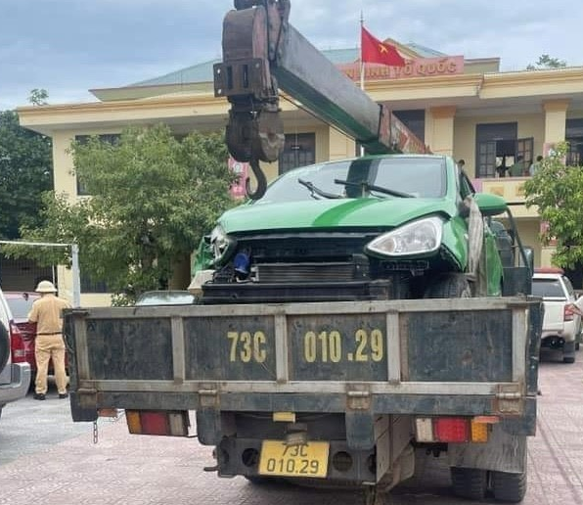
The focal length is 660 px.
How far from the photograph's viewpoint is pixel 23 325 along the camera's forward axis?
30.7 feet

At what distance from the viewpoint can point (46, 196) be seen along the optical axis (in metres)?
16.1

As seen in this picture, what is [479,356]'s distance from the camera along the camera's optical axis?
2.95 m

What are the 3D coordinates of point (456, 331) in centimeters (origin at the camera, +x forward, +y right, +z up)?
(298, 75, -36)

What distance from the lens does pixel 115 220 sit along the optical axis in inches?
596

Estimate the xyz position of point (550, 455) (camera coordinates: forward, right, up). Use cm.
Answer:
(585, 231, -181)

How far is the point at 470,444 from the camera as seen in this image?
4029mm

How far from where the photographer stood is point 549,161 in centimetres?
1578

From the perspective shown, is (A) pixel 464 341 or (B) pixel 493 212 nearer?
(A) pixel 464 341

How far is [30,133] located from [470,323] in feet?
94.7

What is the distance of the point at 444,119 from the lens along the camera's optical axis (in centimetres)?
2102

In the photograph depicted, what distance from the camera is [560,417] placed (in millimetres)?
7501

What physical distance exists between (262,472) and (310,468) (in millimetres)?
264

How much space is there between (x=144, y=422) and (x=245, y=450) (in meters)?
0.57

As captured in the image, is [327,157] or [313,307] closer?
[313,307]

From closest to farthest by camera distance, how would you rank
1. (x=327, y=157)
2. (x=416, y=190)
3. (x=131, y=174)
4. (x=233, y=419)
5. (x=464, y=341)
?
(x=464, y=341)
(x=233, y=419)
(x=416, y=190)
(x=131, y=174)
(x=327, y=157)

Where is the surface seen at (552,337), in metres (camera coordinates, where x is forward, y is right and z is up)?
(12.31, 4.89, -1.59)

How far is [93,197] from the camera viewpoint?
1571 cm

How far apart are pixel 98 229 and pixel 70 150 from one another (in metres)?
3.63

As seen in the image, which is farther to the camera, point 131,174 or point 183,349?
point 131,174

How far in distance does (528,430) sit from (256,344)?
1.32 m

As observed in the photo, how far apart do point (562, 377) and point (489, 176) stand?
486 inches

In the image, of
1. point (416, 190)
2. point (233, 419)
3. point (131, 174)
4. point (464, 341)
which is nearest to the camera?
point (464, 341)
